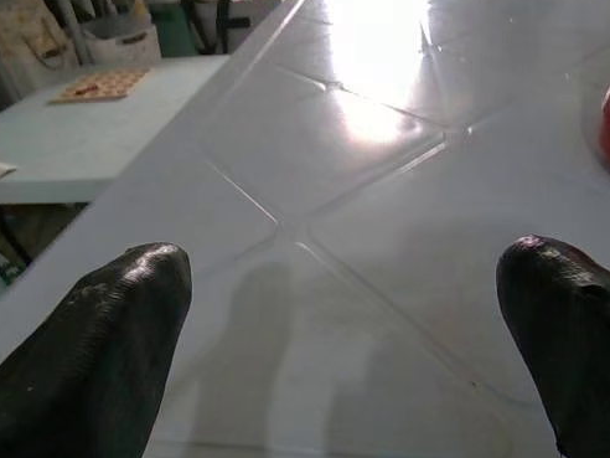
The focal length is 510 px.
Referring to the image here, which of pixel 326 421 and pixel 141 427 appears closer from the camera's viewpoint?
pixel 141 427

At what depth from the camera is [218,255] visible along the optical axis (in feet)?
0.643

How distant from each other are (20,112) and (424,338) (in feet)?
4.338

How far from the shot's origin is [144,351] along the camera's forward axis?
79 millimetres

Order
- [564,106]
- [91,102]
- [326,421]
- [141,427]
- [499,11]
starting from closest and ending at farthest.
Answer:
1. [141,427]
2. [326,421]
3. [564,106]
4. [499,11]
5. [91,102]

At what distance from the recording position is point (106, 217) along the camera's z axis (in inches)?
8.99

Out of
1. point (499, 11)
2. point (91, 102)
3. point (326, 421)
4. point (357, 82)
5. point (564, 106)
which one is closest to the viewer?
point (326, 421)

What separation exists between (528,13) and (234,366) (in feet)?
1.593

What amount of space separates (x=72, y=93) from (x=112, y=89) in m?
0.104

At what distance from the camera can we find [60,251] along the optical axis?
210 mm

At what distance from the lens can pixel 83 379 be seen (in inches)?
2.46

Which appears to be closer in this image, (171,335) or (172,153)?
(171,335)

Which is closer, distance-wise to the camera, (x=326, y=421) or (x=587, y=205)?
(x=326, y=421)

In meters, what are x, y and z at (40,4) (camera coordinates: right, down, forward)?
(-0.737, -0.625, 1.433)

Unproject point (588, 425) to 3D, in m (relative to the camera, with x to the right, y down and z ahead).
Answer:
(0.042, 0.029, 0.072)

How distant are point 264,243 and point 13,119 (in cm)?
121.2

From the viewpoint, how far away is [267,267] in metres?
0.186

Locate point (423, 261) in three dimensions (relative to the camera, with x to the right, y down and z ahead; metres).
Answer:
(0.042, 0.012, 0.180)

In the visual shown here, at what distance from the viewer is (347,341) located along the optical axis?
0.151 meters

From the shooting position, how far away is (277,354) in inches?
5.92

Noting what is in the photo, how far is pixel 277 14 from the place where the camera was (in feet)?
1.872

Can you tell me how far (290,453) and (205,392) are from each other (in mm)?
32

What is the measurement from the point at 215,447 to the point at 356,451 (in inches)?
1.40
